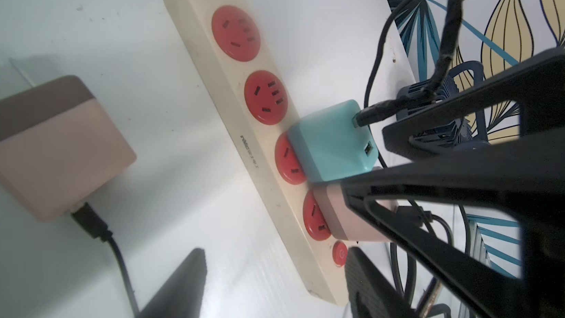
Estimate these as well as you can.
[request] How do I reposition the tool tip sideways and up or down so it's aimed at the teal charger?
[reply] 1.5 inches to the right / 0.5 inches up
[request] How do I reposition the tool tip sideways and up or down so it's aimed at the power strip?
[reply] 1.7 inches to the left / 3.5 inches up
[request] Robot self-check: advance 1.2 inches in gripper direction; still short of the teal charger?
[reply] yep
[request] In the direction the gripper is pointing, how far off is the power strip?
[reply] ~4.0 inches
